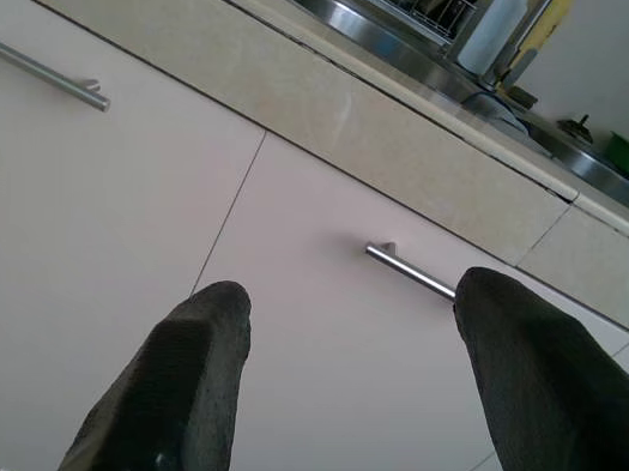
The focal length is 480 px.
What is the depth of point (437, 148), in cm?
37.7
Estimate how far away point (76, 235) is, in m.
0.487
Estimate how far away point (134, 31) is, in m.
0.369
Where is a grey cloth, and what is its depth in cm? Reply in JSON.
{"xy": [554, 379], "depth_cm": 6.5}
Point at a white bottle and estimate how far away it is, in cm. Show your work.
Pixel: (508, 7)
Endpoints: (480, 21), (507, 39)
Span in the image = sqrt((507 - 480)**2 + (39 - 21)**2) = 32 px
True span ~ 5.4 cm
Distance from the camera = focal length * true span / span in the image = 480 * 5.4 / 32 = 81.0 cm
